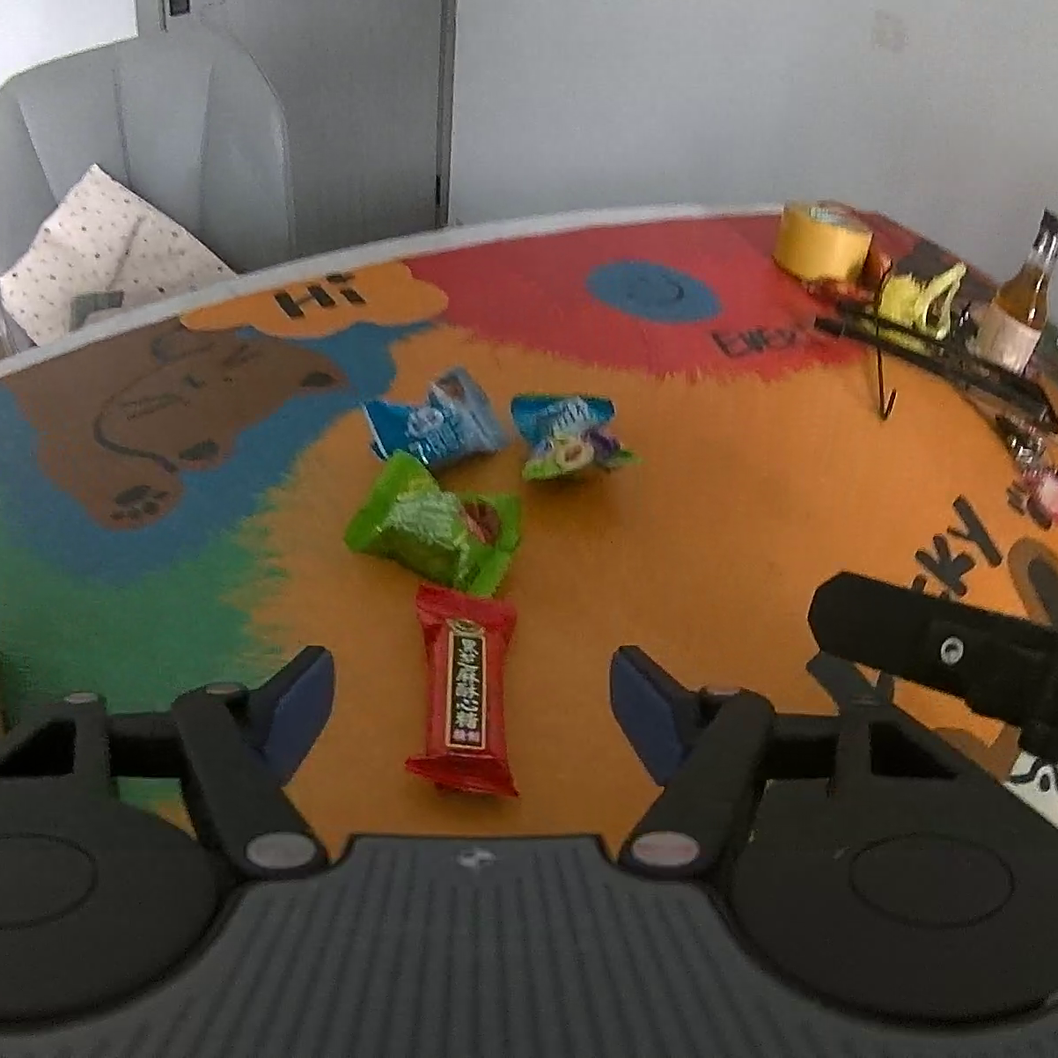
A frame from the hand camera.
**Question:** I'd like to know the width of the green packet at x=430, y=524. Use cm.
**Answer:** 3.2 cm

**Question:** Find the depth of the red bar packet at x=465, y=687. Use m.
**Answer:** 0.189 m

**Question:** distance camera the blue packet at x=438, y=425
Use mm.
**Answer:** 256 mm

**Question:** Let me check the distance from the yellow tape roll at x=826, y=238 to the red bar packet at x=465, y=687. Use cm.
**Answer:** 45.4 cm

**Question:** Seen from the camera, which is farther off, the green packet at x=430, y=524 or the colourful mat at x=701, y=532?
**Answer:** the colourful mat

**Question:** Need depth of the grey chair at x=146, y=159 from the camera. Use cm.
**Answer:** 76.0 cm

